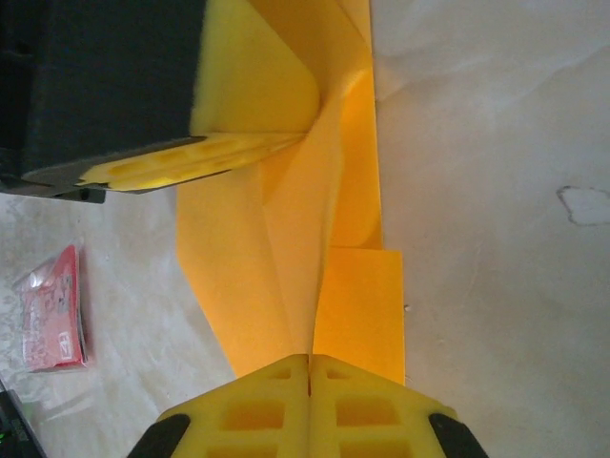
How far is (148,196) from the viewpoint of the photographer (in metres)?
0.188

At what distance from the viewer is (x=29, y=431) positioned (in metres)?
0.345

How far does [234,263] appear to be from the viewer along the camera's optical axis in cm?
13.7

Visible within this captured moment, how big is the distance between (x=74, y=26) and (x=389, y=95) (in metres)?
0.072

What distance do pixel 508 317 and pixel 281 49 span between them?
0.261ft

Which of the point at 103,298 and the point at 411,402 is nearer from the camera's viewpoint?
the point at 411,402

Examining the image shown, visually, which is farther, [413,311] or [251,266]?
[251,266]

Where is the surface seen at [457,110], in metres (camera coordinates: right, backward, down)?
(0.035, -0.086, -0.028)

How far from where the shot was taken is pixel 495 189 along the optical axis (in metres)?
0.080

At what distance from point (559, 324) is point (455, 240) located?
2.6cm

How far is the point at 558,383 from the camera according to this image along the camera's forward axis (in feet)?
0.236

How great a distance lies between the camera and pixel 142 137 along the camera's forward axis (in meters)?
0.076

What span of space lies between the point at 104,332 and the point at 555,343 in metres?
0.232

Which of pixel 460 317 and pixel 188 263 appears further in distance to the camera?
pixel 188 263

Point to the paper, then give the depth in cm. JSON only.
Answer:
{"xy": [258, 259], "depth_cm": 12.8}

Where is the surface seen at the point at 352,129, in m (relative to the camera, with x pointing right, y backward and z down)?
(0.013, -0.101, -0.028)

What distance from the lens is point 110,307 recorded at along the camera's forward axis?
220 mm

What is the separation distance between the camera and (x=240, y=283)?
13.5cm
